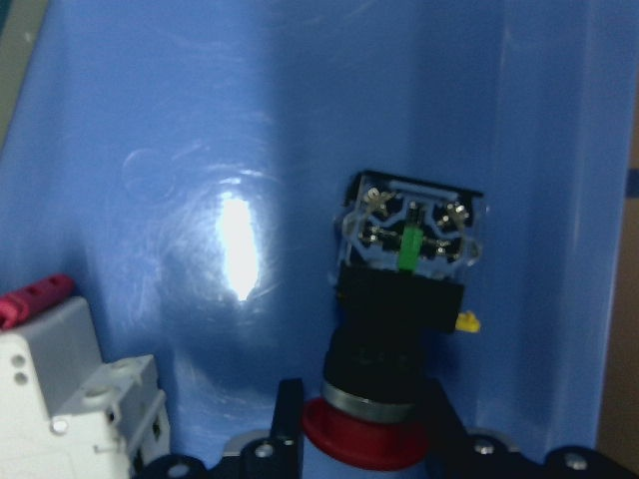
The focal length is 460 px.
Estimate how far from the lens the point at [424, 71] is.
13.8 centimeters
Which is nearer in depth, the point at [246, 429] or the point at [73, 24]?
the point at [73, 24]
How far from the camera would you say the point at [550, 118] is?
12.9 centimeters
